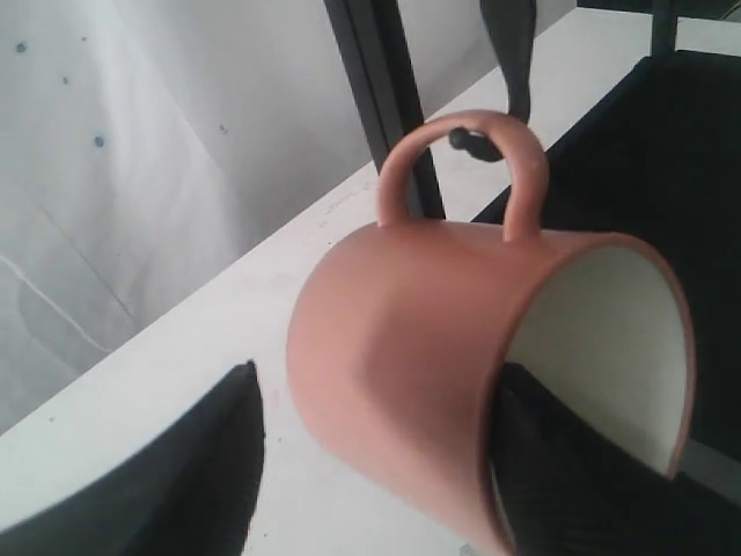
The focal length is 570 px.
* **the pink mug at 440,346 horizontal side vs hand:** Right.
